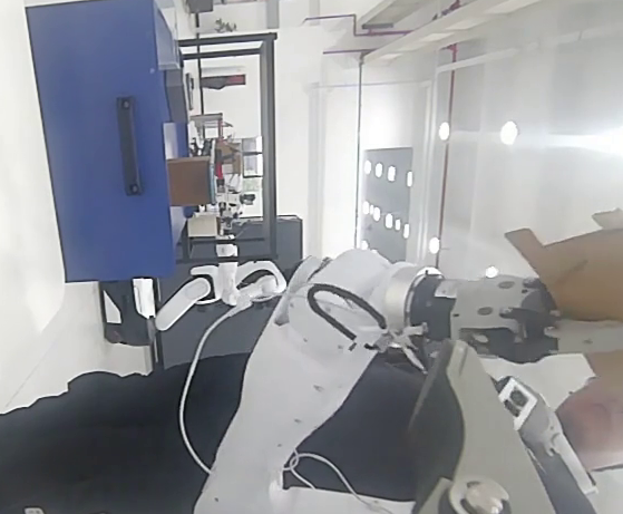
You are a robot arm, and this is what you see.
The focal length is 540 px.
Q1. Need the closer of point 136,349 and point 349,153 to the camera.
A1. point 136,349

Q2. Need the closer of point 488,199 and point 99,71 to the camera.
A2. point 99,71

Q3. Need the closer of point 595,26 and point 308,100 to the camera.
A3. point 595,26

